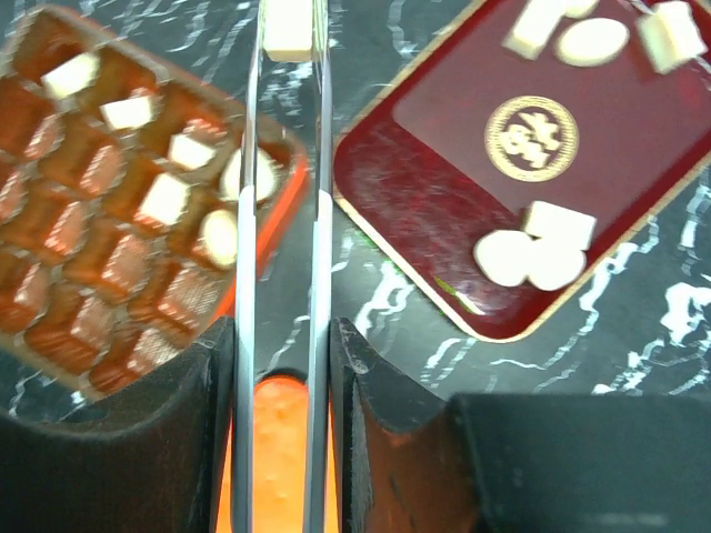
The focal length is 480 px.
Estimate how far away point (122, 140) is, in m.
0.277
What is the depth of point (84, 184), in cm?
30.7
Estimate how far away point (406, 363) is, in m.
0.315
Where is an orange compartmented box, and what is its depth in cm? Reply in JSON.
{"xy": [52, 247], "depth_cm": 31.0}
